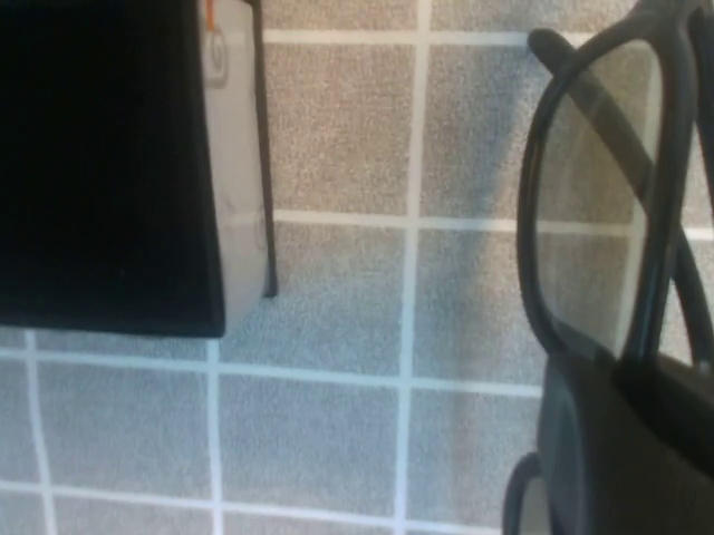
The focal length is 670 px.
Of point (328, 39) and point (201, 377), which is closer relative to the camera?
point (328, 39)

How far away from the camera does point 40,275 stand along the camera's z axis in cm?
13.7

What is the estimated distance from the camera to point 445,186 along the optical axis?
151mm

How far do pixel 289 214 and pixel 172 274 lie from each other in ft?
0.115

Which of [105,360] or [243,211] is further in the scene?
[105,360]

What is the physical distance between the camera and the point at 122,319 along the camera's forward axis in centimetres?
13.6

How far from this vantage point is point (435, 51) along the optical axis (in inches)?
5.69

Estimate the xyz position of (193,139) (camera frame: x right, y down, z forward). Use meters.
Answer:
(-0.029, -0.025, 0.125)

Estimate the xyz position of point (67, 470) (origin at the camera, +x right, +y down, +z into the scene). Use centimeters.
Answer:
(-7.4, 5.2, 17.9)

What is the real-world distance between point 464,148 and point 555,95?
2.1 cm

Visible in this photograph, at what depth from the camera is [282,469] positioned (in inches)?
6.76

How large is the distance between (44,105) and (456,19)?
0.084 metres

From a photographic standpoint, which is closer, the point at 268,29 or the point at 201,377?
the point at 268,29

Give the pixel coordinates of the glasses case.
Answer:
(113, 167)

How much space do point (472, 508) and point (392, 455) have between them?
24mm

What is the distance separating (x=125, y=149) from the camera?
126 millimetres

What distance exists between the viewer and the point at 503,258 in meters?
0.153

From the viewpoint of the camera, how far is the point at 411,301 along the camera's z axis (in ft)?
0.518
